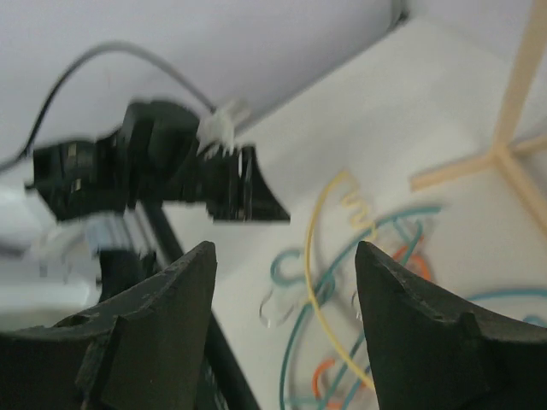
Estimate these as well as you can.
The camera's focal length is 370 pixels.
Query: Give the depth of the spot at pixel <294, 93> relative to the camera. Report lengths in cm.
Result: I'd say 85.5 centimetres.
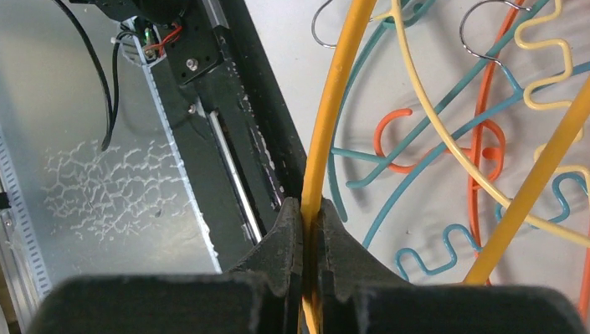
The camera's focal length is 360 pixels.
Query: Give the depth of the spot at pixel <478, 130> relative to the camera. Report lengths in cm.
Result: I'd say 29.8 centimetres.
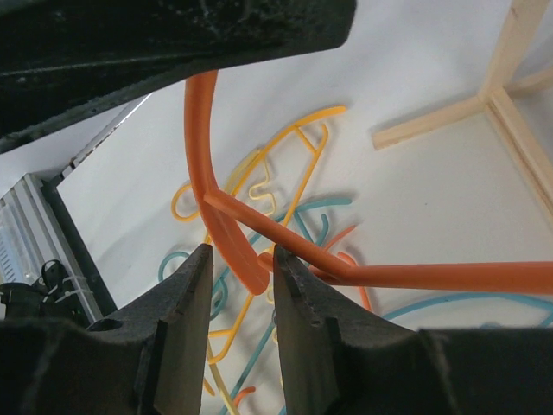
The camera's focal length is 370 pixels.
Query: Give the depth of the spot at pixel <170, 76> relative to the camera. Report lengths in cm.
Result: I'd say 6.7 centimetres.
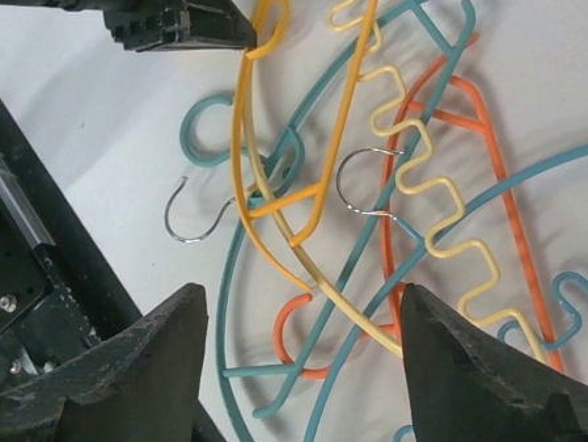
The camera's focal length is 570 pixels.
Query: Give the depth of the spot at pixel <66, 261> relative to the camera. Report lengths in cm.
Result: I'd say 49.0 centimetres.
